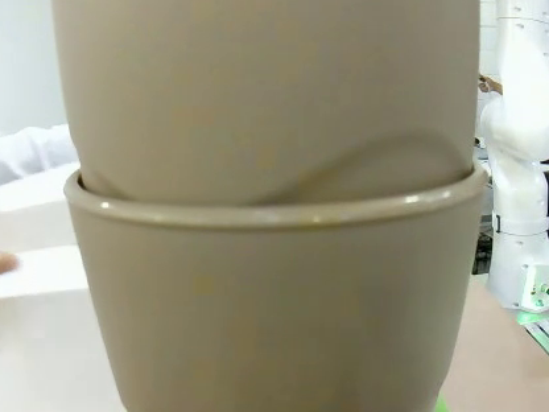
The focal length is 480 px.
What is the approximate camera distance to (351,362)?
65mm

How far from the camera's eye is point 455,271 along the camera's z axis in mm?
68

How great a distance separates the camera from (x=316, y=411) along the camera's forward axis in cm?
6.7

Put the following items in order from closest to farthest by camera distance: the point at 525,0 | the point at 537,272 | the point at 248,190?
1. the point at 248,190
2. the point at 525,0
3. the point at 537,272

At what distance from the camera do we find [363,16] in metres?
0.051

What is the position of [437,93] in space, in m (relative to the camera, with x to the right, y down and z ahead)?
(0.021, -0.014, 0.058)

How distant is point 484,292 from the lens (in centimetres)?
63.5

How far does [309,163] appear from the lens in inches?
2.19

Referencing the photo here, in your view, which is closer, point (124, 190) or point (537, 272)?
point (124, 190)

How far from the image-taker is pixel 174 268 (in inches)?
2.34

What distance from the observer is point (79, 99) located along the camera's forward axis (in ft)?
0.200

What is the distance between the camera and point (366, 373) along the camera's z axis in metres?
0.066

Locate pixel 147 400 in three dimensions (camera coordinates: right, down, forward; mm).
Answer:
(-21, 32, 73)

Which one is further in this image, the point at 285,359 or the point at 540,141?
the point at 540,141

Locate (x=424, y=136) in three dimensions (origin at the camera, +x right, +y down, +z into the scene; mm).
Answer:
(19, -9, 59)

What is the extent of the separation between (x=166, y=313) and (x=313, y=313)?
0.065 ft

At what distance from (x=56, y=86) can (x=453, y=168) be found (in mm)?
2942

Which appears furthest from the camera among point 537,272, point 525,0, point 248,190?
point 537,272

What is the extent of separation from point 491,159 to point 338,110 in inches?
35.48

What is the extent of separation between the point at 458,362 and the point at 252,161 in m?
0.502

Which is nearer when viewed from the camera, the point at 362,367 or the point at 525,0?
the point at 362,367

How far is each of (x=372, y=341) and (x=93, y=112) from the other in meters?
0.049
